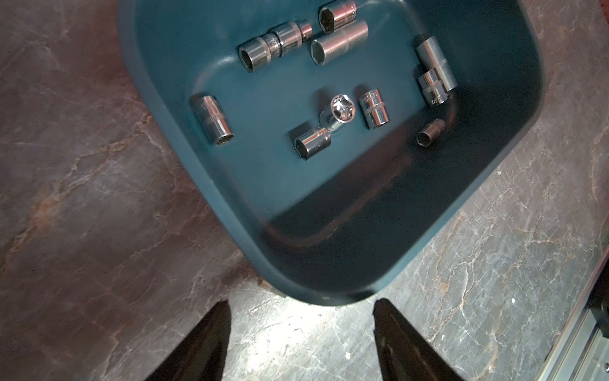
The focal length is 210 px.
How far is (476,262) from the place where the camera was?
0.21 metres

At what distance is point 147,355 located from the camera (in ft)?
0.40

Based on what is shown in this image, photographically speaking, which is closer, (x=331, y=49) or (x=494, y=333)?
(x=331, y=49)

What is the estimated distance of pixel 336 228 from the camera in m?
0.16

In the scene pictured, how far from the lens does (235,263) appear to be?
5.55 inches

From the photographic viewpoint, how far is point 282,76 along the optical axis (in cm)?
16.0

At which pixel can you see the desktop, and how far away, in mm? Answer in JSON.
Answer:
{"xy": [99, 197], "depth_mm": 122}

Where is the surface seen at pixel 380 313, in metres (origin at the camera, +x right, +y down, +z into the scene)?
(0.032, 0.048, 0.089)

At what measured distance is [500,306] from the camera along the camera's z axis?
0.710ft

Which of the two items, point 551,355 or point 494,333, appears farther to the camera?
point 551,355

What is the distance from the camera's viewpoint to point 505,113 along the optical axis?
0.549 ft

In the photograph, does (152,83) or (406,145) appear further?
(406,145)

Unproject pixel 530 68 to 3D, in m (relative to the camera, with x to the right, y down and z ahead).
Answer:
(0.174, -0.085, 0.162)

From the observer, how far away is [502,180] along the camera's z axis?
0.23m

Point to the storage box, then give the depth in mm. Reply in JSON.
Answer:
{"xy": [263, 185], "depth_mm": 149}

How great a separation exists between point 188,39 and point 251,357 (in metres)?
0.18

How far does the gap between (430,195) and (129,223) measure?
18.5 cm

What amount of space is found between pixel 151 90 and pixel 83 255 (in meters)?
0.10

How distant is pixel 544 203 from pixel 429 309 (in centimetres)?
20.6
